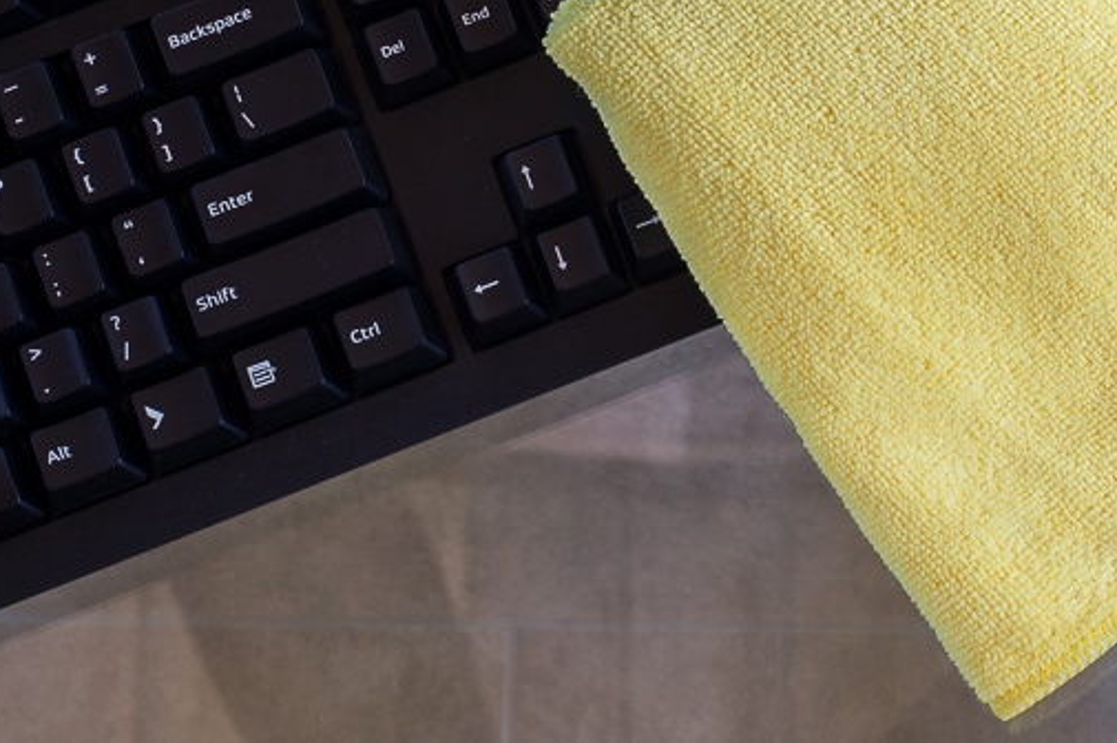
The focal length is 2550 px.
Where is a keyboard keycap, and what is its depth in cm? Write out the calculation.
Location: (286, 189)
Edges: (195, 220), (370, 162)
Size in the image = sqrt((370 - 195)^2 + (220 - 162)^2) = 184 px
Physical size ≈ 4.1 cm
Distance = focal length * physical size / size in the image = 2550 * 4.1 / 184 = 56.8 cm
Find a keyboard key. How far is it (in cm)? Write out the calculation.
Location: (293, 277)
Edges: (189, 315), (394, 239)
Size in the image = sqrt((394 - 189)^2 + (315 - 239)^2) = 219 px
Physical size ≈ 4.9 cm
Distance = focal length * physical size / size in the image = 2550 * 4.9 / 219 = 57.1 cm
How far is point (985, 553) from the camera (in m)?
0.527
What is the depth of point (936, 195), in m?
0.532
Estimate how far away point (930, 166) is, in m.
0.532
